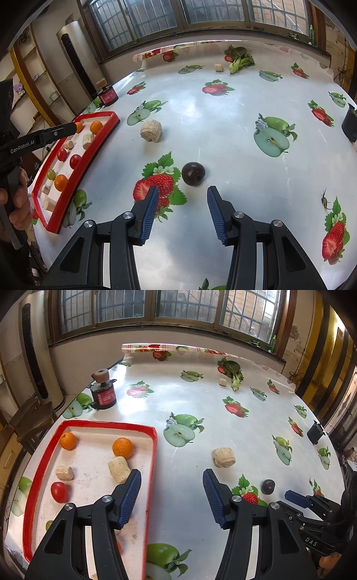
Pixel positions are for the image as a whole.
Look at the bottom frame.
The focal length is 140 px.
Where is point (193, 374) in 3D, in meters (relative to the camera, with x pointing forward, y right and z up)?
(0.452, 0.079, 0.220)

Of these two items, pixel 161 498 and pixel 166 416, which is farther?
pixel 166 416

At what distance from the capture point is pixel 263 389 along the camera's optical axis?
1.535ft

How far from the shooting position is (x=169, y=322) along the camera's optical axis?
96.2 cm

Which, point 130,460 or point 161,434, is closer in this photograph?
point 130,460

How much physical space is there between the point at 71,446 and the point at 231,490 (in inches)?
11.53

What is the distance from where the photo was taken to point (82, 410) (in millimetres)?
283

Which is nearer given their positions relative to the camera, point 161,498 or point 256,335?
point 161,498

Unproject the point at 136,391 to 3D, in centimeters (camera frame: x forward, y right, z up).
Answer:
(35.4, -9.4, 12.3)

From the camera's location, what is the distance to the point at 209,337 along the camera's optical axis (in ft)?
3.11

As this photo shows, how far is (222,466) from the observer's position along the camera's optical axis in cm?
22.5

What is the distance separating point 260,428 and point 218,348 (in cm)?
106.5

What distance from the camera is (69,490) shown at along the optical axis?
165 mm

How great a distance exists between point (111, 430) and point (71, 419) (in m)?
0.13

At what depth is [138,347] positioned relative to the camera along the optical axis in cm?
39.9

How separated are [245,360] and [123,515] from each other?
62.1cm

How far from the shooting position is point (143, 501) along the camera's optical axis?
0.581ft

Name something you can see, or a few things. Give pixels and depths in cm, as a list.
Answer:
- red tray [153, 446]: 21.9 cm
